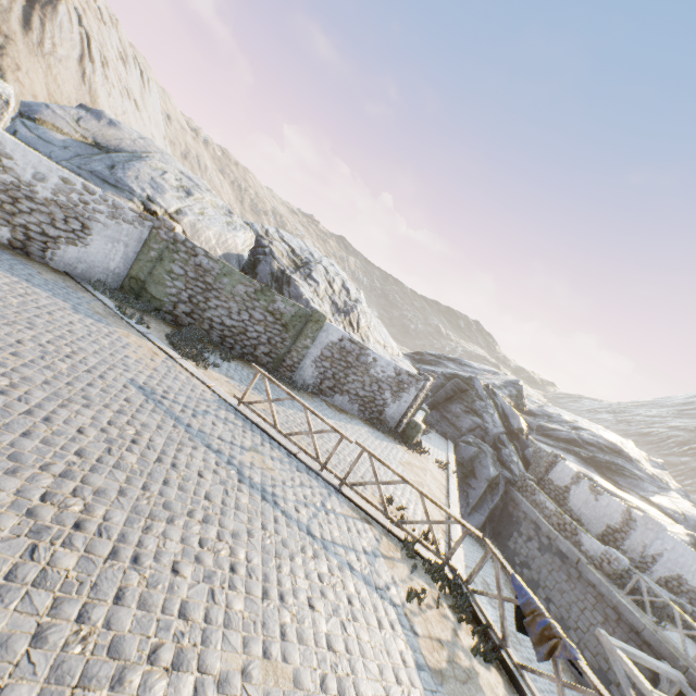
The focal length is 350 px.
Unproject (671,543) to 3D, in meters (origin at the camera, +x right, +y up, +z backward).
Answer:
(13.81, -8.34, -14.86)

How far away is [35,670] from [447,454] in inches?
727

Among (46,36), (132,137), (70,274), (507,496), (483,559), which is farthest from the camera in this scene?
(46,36)

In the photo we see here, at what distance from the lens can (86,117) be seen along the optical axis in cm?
1502

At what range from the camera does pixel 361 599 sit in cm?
569

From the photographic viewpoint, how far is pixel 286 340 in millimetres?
14172

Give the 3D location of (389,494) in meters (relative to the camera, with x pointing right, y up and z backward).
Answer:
(1.21, -4.24, -10.08)

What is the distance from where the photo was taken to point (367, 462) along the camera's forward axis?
1131 centimetres

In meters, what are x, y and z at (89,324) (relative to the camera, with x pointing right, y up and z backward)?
(-6.76, 0.61, -9.11)

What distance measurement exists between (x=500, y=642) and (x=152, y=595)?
623 centimetres

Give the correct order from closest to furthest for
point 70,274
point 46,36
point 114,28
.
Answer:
point 70,274 < point 46,36 < point 114,28

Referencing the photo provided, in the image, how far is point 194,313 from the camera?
515 inches

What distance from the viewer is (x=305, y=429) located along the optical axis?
1094cm

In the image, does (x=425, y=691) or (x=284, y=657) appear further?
(x=425, y=691)

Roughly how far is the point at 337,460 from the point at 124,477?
19.5 feet

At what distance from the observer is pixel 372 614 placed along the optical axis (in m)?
5.53

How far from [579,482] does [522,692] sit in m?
16.3

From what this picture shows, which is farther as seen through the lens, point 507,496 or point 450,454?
point 507,496

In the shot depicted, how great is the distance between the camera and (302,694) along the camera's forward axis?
3.88m

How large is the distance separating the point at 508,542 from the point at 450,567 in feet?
45.8

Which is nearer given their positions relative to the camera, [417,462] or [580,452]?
[417,462]

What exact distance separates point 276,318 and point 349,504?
7.96 m

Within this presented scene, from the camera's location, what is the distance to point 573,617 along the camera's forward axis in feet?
47.2
